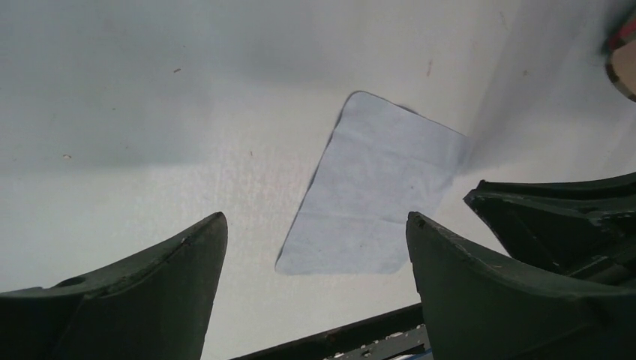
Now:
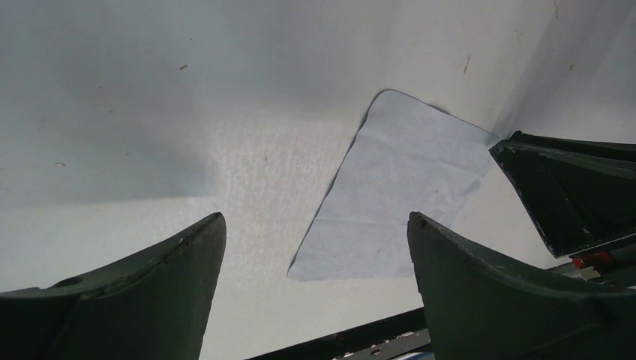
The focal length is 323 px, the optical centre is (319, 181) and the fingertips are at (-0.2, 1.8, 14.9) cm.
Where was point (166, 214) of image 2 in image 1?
[161, 205]
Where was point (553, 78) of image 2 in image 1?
[510, 82]
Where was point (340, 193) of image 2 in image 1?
[321, 188]
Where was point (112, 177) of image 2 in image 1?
[112, 168]
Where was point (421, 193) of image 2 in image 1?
[398, 188]
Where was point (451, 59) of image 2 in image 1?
[415, 64]
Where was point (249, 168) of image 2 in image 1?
[236, 162]
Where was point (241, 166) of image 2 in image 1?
[229, 160]
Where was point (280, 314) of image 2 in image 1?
[269, 310]
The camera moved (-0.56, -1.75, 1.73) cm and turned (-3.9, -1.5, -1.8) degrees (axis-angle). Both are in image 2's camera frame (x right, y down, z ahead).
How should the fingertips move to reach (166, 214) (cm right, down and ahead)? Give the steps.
Match in image 1: (161, 205)
Lens distortion: small
Corrected for the turn = (161, 205) rotated by (3.9, 1.5, 1.8) degrees = (171, 178)
Parallax in y = 178 − 214 = -36 px
Pixels from centre = 178 − 181 = -3 px
Depth = (focal length × move down − pixels from centre × move ahead) / parallax = (323 × (-1.75) − (-3) × 1.73) / (-36) = (-565.25 − (-5.19)) / (-36) = -560.06 / (-36) = 15.6 cm
Right of the camera = (x − centre x) × depth / focal length = (166 − 319) × 15.6 / 323 = -7.4 cm
Down from the camera = (y − centre y) × depth / focal length = (214 − 181) × 15.6 / 323 = 1.6 cm
Offset = (right, down, depth) − fingertips = (-7.4, 1.6, 15.6) − (-0.2, 1.8, 14.9) = (-7.2, -0.2, 0.7) cm
Would the fingertips close on that exact spot? no
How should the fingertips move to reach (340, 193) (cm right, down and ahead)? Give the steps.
Match in image 1: (321, 188)
Lens distortion: small
Corrected for the turn = (321, 188) rotated by (3.9, 1.5, 1.8) degrees = (330, 166)
Parallax in y = 166 − 193 = -27 px
Pixels from centre = 166 − 181 = -15 px
Depth = (focal length × move down − pixels from centre × move ahead) / parallax = (323 × (-1.75) − (-15) × 1.73) / (-27) = (-565.25 − (-25.95)) / (-27) = -539.3 / (-27) = 20.0 cm
Right of the camera = (x − centre x) × depth / focal length = (340 − 319) × 20.0 / 323 = 1.3 cm
Down from the camera = (y − centre y) × depth / focal length = (193 − 181) × 20.0 / 323 = 0.7 cm
Offset = (right, down, depth) − fingertips = (1.3, 0.7, 20.0) − (-0.2, 1.8, 14.9) = (1.5, -1.1, 5.1) cm
Would the fingertips close on that exact spot? no
